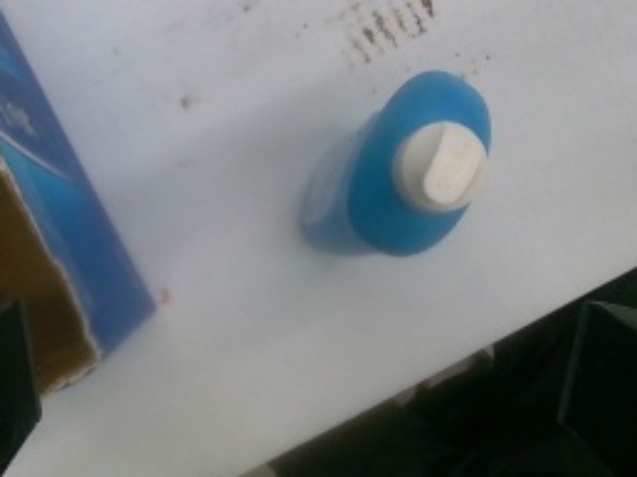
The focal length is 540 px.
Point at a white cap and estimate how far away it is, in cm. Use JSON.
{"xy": [443, 154], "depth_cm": 18.9}
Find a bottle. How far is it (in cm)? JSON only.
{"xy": [396, 181], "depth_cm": 20.4}
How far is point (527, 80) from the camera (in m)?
0.38
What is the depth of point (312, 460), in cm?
55.3
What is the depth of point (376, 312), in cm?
39.4
